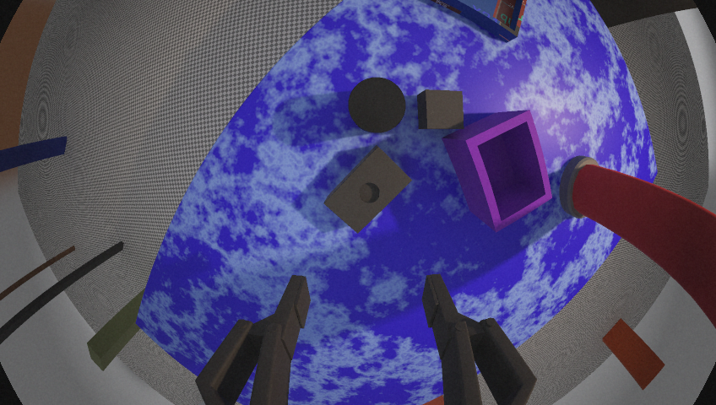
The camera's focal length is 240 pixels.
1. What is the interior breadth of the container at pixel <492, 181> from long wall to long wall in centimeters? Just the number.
5.9
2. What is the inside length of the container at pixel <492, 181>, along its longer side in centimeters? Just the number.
7.6
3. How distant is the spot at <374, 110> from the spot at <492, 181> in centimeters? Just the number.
16.2
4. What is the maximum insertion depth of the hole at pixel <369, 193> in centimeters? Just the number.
0.5
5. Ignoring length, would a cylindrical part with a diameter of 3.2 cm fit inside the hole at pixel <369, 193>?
No
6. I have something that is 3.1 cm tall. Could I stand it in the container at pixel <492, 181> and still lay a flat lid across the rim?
Yes
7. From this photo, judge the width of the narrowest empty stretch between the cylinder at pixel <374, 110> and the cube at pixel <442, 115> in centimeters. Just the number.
2.3
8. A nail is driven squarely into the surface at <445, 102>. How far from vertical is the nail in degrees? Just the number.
0
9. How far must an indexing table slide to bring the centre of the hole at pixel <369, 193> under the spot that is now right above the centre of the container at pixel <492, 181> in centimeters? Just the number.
13.7
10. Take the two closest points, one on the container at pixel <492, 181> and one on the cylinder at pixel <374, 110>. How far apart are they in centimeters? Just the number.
5.4
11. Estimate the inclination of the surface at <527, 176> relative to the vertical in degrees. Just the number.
0
